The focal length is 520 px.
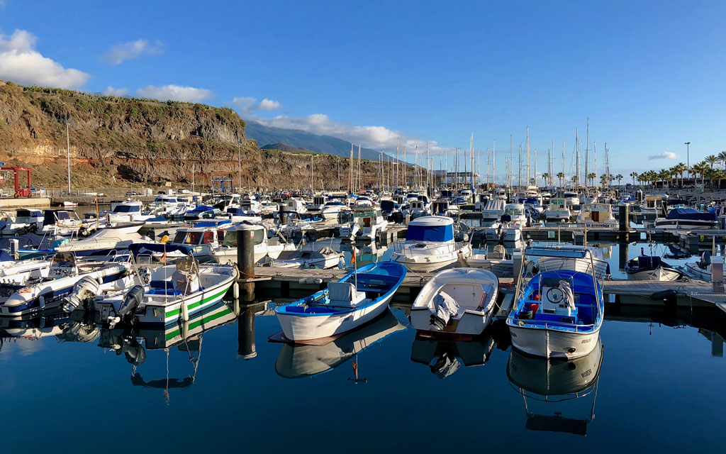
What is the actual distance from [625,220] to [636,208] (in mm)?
24551

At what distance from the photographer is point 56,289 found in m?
17.0

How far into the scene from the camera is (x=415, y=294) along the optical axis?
18.7 meters

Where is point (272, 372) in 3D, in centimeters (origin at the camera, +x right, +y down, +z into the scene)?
(-211, 340, 1208)

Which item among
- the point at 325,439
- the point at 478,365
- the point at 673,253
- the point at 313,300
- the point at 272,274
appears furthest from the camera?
the point at 673,253

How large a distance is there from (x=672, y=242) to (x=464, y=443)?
33886 millimetres

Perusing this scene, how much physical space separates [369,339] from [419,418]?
16.0ft

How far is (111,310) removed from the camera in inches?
584

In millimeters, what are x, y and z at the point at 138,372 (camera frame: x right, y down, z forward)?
(-5305, 3428, 12227)

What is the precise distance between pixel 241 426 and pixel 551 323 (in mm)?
7076

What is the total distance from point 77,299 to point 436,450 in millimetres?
12305

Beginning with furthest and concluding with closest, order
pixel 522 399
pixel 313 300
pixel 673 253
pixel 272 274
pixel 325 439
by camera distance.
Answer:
pixel 673 253
pixel 272 274
pixel 313 300
pixel 522 399
pixel 325 439

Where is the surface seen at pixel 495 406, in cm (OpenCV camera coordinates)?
(261, 354, 1017)

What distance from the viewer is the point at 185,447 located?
853 cm

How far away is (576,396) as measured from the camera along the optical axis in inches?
419

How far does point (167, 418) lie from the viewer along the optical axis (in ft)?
31.9

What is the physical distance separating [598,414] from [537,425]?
1367 mm

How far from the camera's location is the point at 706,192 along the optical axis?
249 ft

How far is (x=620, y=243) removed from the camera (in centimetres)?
3550

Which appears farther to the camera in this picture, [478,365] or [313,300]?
[313,300]

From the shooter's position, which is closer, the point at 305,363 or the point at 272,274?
the point at 305,363

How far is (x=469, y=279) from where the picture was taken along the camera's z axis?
52.0 feet
